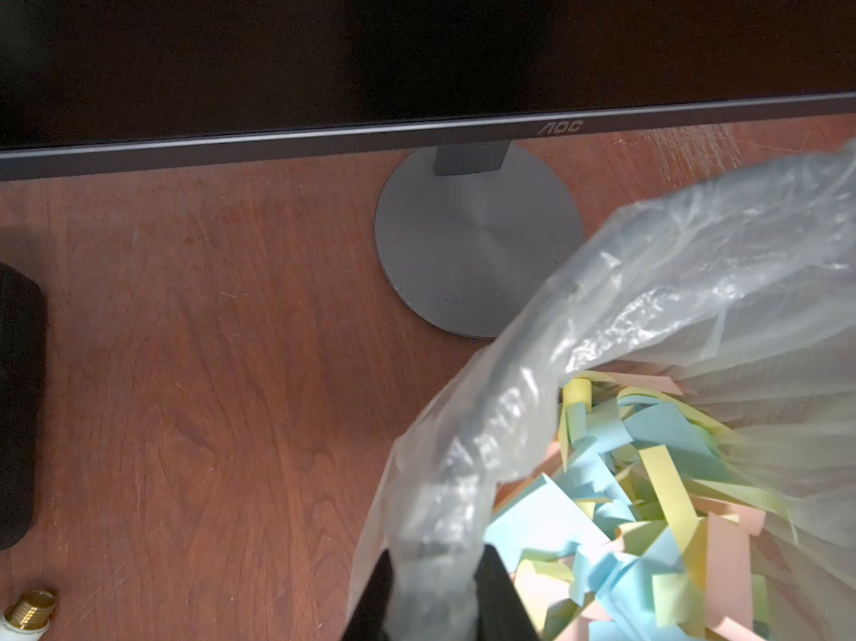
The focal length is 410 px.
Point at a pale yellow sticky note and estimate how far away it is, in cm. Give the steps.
Position in the image: (679, 603)
Opposite edges: (653, 601), (702, 596)
Size in pixels = √((702 − 653)² + (601 − 596)²) = 49 px
True size ≈ 2.1 cm
Depth = focal length × true size / size in pixels = 410 × 2.1 / 49 = 17.6 cm
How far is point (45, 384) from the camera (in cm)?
30.2
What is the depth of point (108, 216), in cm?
34.4
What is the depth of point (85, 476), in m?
0.29
